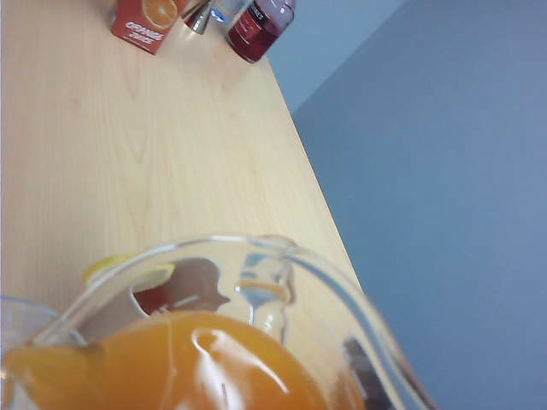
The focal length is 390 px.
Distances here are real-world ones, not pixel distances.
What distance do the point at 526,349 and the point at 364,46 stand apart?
1.604m

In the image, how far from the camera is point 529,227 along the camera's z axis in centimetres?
132.4

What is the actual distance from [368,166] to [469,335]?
84.6 cm

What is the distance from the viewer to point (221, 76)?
735 mm

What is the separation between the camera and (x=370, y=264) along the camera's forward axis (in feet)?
5.705

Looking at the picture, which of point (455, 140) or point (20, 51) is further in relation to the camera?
point (455, 140)

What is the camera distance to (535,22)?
4.803ft

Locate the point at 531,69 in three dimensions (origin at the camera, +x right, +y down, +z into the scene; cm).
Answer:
(93.6, -49.7, 144.2)

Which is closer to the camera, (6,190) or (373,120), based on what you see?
(6,190)

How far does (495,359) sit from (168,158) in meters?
1.325

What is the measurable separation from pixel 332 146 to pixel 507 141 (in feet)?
2.791

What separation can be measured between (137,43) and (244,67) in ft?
0.951

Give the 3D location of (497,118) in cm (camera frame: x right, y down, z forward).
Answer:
(83.2, -32.6, 148.9)

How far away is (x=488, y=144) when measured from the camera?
149.0 cm

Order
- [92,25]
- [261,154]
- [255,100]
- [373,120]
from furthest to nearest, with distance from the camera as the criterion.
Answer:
[373,120]
[255,100]
[261,154]
[92,25]

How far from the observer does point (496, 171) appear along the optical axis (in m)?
1.445

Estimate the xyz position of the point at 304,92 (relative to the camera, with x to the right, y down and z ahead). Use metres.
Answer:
(0.155, -0.658, 2.302)

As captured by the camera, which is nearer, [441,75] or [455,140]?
[455,140]

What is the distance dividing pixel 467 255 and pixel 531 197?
0.960 feet

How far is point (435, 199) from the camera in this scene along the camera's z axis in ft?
5.203

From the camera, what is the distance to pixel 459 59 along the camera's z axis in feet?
5.471

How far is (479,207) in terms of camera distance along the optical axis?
1.458 metres

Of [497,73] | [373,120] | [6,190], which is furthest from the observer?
[373,120]
